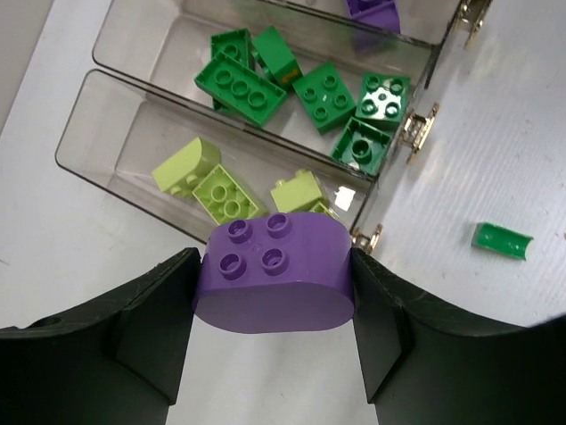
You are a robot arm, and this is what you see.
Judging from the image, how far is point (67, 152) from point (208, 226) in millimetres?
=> 120 mm
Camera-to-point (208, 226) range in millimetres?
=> 288 mm
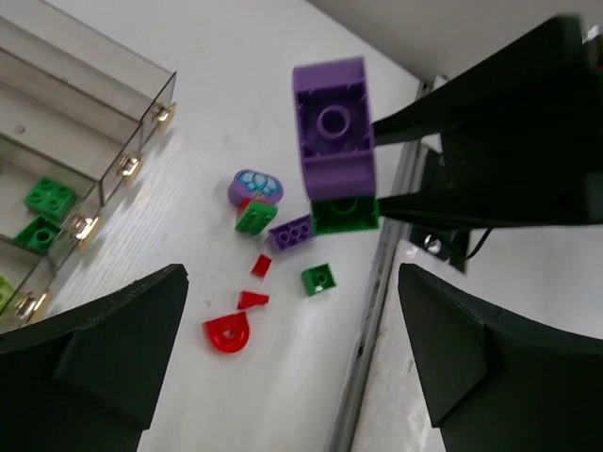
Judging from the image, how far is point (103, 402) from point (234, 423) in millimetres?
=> 326 mm
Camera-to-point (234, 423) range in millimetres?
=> 374 mm
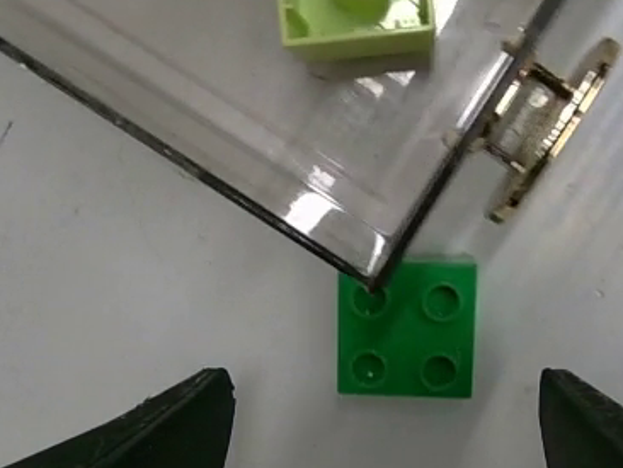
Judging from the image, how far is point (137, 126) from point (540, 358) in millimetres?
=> 116 mm
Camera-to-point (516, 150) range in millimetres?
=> 121 mm
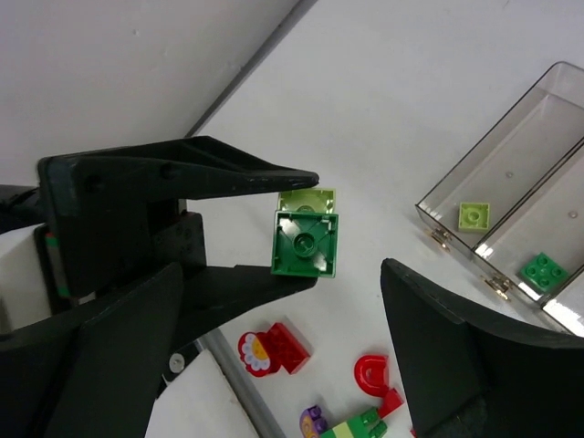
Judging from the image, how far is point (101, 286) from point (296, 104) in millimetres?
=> 510 mm
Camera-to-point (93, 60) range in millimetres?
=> 585 mm
